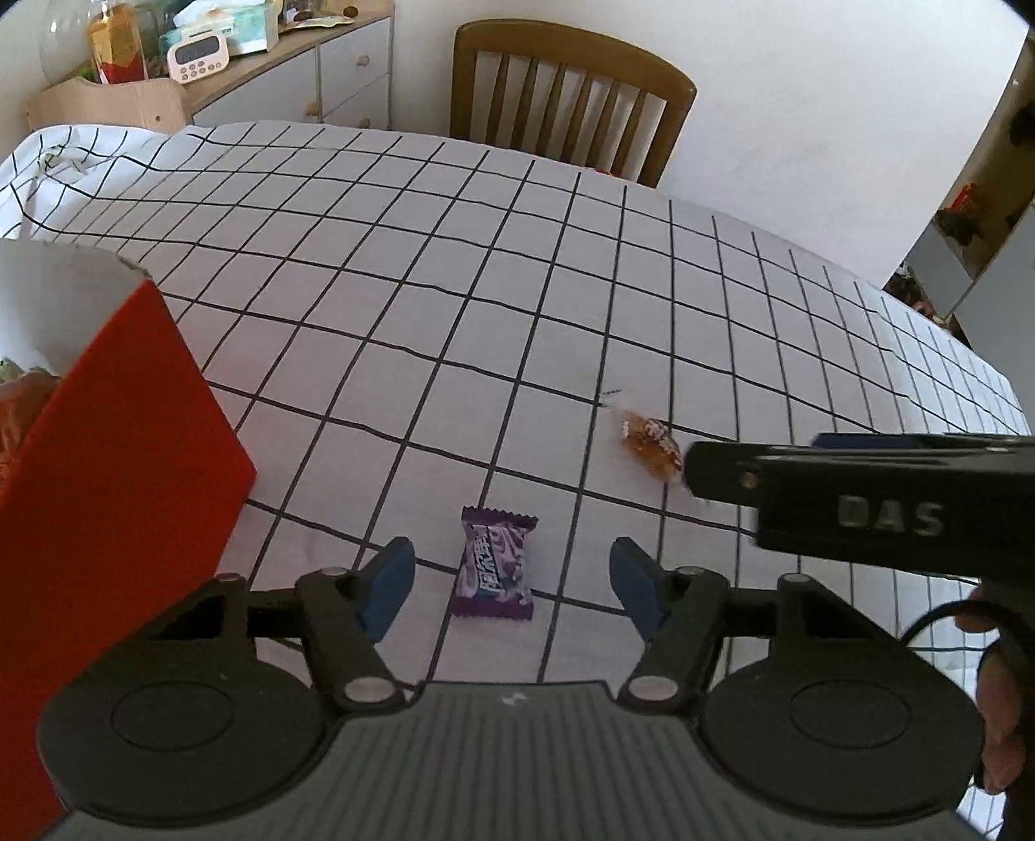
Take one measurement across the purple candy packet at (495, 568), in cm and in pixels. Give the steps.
Real size: about 4.0 cm
Edge pixels: (492, 617), (499, 509)
Size in the image = sqrt((499 - 492)^2 + (617 - 509)^2) = 108 px
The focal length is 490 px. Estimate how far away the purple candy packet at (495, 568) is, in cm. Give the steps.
Depth = focal length * real size / size in the image = 490 * 4.0 / 108 = 18.1 cm
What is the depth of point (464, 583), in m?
0.168
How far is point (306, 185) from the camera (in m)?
0.297
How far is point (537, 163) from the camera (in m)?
0.348
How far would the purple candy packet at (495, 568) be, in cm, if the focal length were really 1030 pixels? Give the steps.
Depth = focal length * real size / size in the image = 1030 * 4.0 / 108 = 38.1 cm
